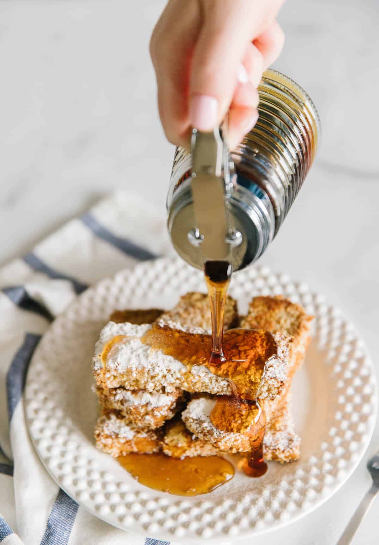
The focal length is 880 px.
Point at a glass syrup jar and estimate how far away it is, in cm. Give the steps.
Location: (251, 175)
Edge pixels: (189, 262), (307, 95)
Size in pixels = sqrt((307 - 189)^2 + (262 - 95)^2) = 204 px
Physical size: about 11.5 cm
Distance from the camera = focal length * physical size / size in pixels = 880 * 11.5 / 204 = 49.6 cm
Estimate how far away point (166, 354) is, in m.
0.536
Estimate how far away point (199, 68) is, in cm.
43.8
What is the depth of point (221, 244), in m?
0.472
